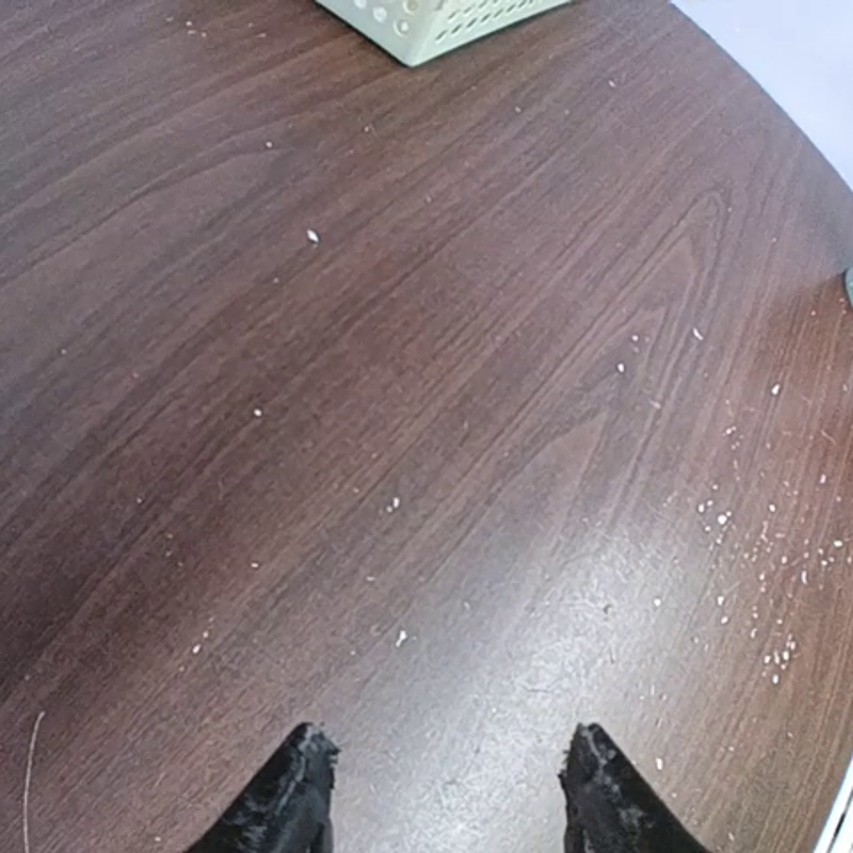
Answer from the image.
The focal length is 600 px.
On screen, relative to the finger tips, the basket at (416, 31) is higher.
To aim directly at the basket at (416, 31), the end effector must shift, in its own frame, up.
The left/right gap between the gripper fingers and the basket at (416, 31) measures 1.6 cm left.
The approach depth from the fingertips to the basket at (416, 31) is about 25.8 cm.
